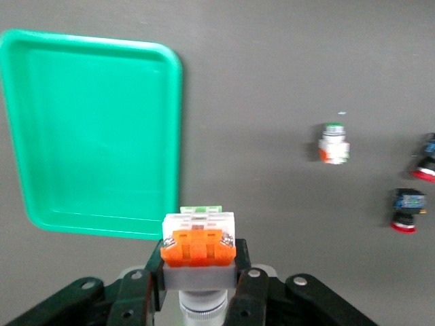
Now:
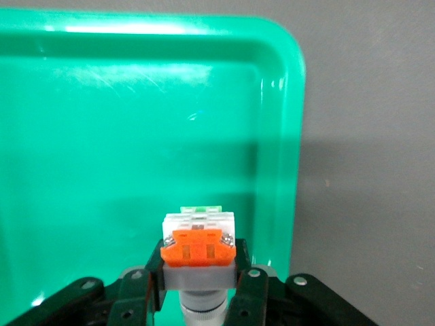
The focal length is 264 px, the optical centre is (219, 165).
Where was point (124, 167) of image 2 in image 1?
[99, 109]
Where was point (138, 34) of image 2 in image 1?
[104, 46]
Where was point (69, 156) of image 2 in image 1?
[73, 101]
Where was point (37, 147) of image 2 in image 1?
[57, 95]
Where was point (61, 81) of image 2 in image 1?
[70, 63]
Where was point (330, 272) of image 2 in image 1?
[208, 176]
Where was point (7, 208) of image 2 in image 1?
[42, 125]
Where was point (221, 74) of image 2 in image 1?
[147, 65]
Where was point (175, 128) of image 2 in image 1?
[125, 91]
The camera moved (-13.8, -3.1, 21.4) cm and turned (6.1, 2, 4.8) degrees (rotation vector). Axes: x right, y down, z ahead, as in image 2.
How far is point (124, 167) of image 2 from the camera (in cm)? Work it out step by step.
Match in image 1: (99, 109)
Lens distortion: small
Corrected for the turn = (99, 109) rotated by (-6.1, -2, -4.8) degrees = (86, 148)
Disparity in x = 86 - 124 = -38 px
Pixels from centre = 86 - 219 = -133 px
Depth = (focal length * move right - pixels from centre * move ahead) / disparity = (264 * (-13.8) - (-133) * 21.4) / (-38) = (-3643.2 - (-2846.2)) / (-38) = -797 / (-38) = 21.0 cm
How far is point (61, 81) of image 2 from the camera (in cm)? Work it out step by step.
Match in image 1: (70, 63)
Lens distortion: small
Corrected for the turn = (70, 63) rotated by (-6.1, -2, -4.8) degrees = (56, 105)
Disparity in y = 105 - 81 = 24 px
Pixels from centre = 105 - 165 = -60 px
Depth = (focal length * move down - pixels from centre * move ahead) / disparity = (264 * (-3.1) - (-60) * 21.4) / 24 = (-818.4 - (-1284)) / 24 = 465.6 / 24 = 19.4 cm
